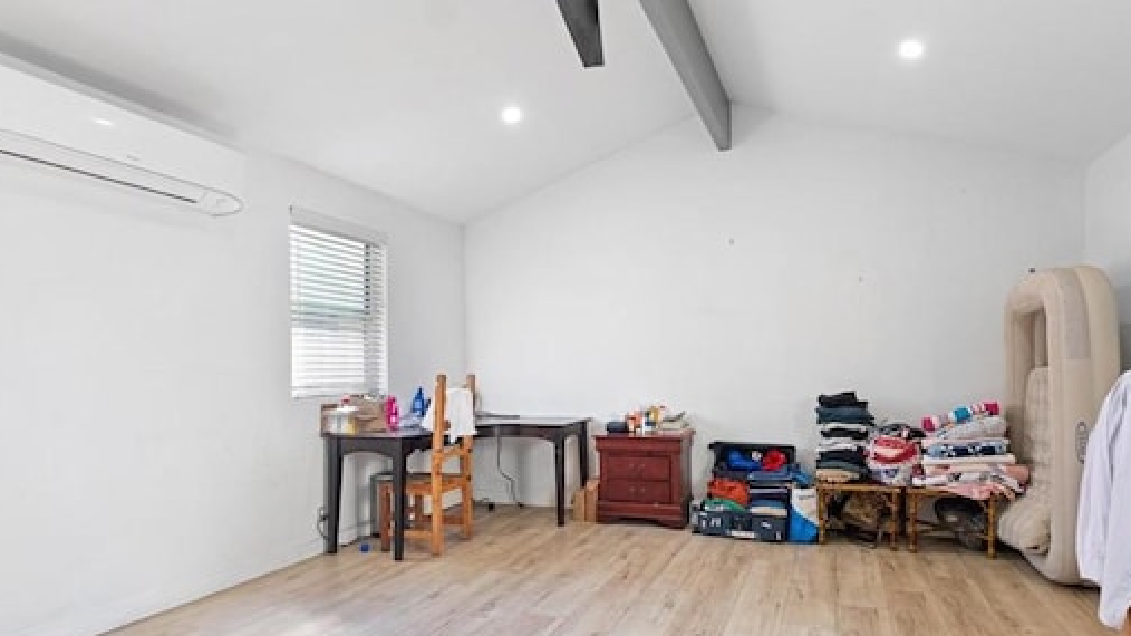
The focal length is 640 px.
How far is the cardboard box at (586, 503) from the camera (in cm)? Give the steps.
Edge pixels: (589, 478), (586, 522)
Physical span ≈ 34.0 cm
Span in the image = √((589 - 586)² + (522 - 478)²) = 44 px
Distance = focal length · physical span / span in the image = 640 · 34.0 / 44 = 494.5 cm
